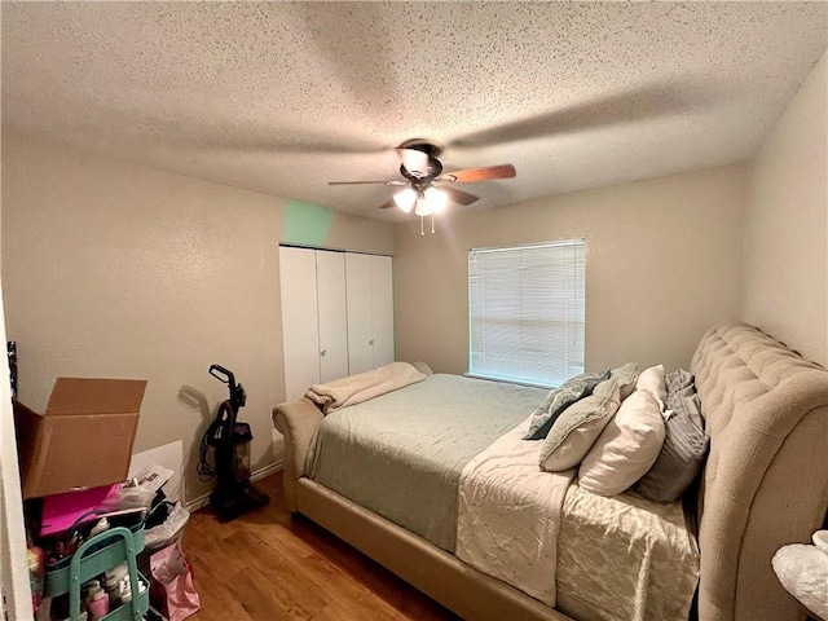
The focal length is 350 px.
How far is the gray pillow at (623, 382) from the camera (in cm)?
197.2
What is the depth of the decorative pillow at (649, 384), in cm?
186.8
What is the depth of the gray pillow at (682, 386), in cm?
184.6
